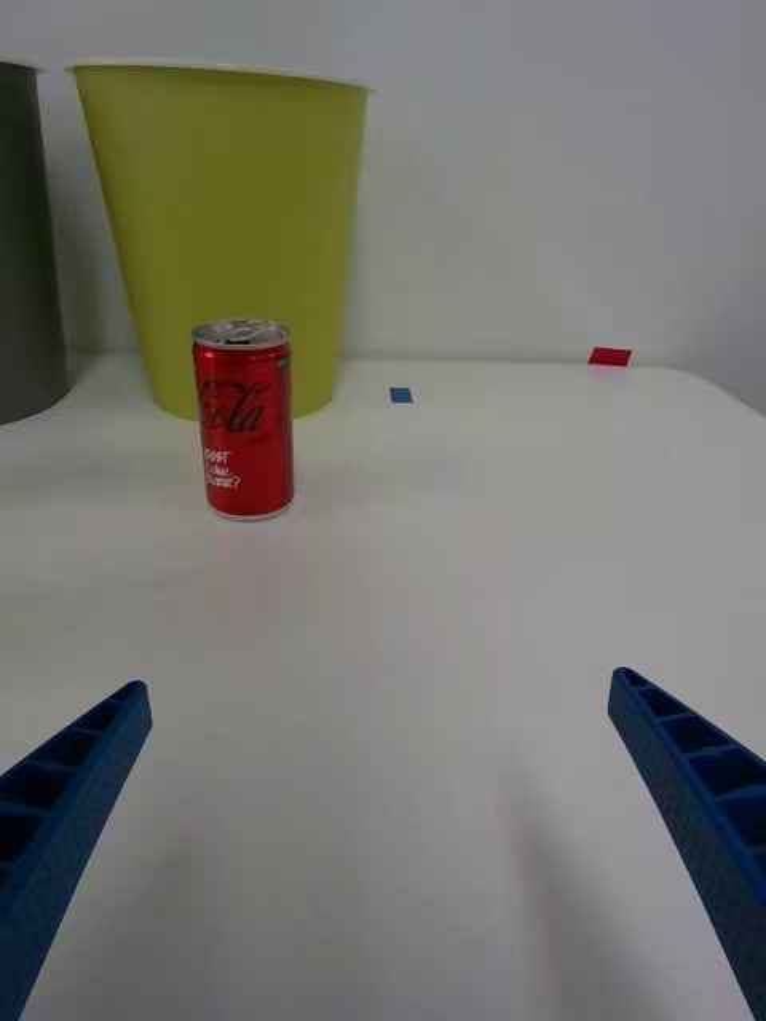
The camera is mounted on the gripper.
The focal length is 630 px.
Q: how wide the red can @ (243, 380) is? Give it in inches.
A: 2.0 inches.
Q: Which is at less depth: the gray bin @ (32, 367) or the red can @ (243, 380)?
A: The red can.
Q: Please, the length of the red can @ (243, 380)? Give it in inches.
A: 4.4 inches.
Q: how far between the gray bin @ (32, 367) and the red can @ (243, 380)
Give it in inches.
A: 9.9 inches.
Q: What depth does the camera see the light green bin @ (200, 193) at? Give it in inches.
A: 15.3 inches.
